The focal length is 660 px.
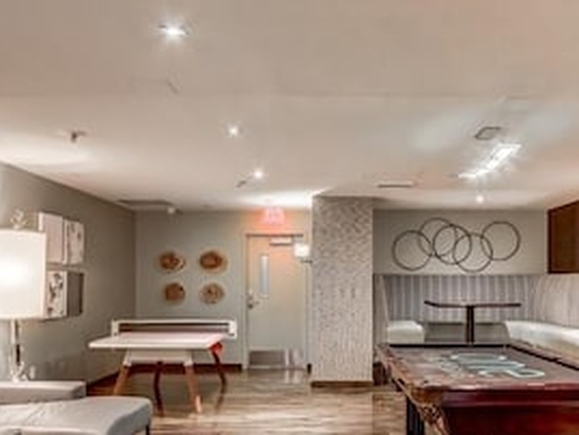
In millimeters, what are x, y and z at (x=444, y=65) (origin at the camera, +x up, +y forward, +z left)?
(741, 3333, -776)

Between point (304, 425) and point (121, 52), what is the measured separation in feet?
13.5

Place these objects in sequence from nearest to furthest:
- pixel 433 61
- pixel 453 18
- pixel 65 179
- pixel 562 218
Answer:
pixel 453 18
pixel 433 61
pixel 65 179
pixel 562 218

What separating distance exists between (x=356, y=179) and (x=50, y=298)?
3.44m

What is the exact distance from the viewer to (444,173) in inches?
261

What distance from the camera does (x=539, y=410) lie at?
3.66 metres

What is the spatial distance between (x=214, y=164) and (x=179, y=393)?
343 centimetres

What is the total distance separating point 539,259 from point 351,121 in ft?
21.3

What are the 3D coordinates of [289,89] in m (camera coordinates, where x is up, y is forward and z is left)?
(0.70, 3.80, -0.01)

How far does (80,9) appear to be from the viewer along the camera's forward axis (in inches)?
110

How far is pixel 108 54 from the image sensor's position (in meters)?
3.32

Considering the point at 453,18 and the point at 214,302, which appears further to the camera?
the point at 214,302

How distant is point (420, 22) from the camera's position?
281 centimetres

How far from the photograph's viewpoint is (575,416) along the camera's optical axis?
12.0 feet

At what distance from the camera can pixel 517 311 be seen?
9.73 meters

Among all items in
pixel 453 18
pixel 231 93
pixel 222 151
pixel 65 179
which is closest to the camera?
pixel 453 18

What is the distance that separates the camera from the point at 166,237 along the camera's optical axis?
10.5m

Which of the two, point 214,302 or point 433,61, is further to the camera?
point 214,302

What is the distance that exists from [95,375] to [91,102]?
5540 millimetres

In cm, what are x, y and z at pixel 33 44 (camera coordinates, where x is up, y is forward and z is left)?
(77, 321, 115)

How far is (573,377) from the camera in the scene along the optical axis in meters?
3.85

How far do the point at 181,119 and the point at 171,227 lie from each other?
20.1 feet

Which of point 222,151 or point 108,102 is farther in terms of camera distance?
point 222,151
